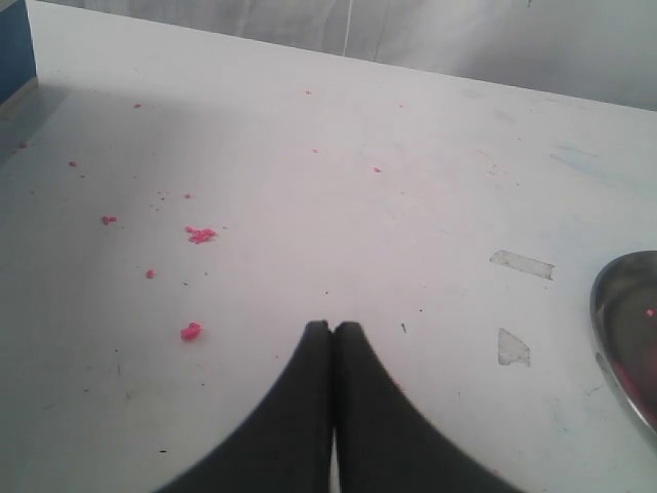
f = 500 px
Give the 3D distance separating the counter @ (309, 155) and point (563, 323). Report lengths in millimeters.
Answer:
255
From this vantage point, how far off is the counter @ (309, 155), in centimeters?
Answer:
47.6
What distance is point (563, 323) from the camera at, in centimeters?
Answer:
36.3
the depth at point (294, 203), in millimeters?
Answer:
412
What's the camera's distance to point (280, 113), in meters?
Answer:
0.532
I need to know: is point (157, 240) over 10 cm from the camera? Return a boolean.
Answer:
true
